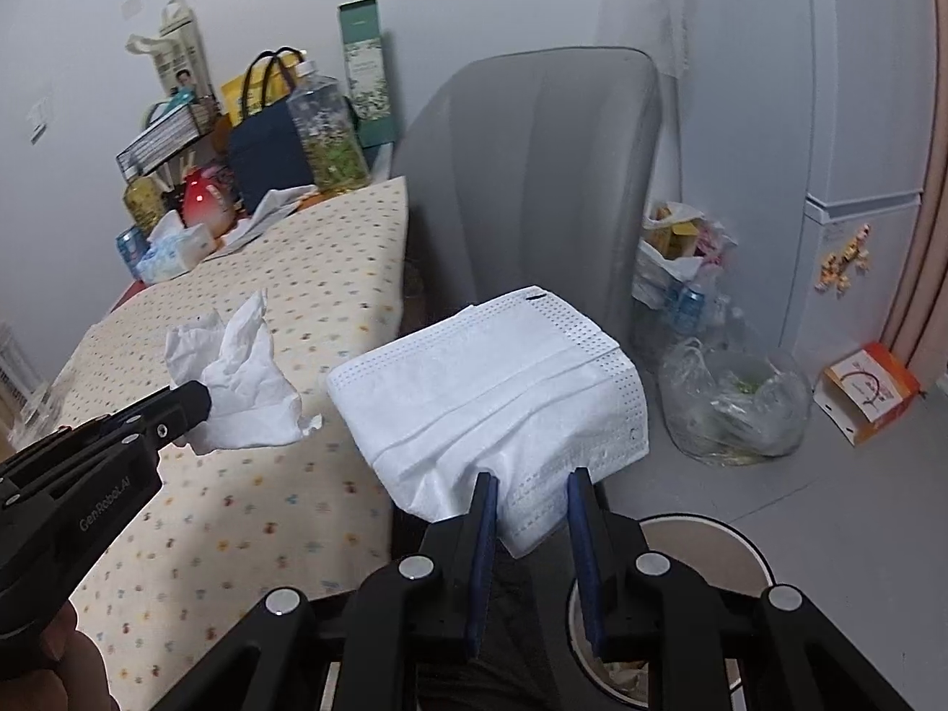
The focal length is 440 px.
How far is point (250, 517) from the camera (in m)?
0.210
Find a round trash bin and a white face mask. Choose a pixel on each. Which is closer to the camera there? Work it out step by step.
Round trash bin: at (709, 541), depth ≈ 49.5 cm
White face mask: at (498, 394), depth ≈ 14.6 cm
Compare the depths: 14.6 < 49.5
Closer to the camera: white face mask
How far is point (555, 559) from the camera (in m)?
0.882
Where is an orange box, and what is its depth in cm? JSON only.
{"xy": [868, 390], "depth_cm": 90.8}
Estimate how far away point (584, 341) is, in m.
0.160
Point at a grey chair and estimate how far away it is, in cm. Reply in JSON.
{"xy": [535, 162], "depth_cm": 51.6}
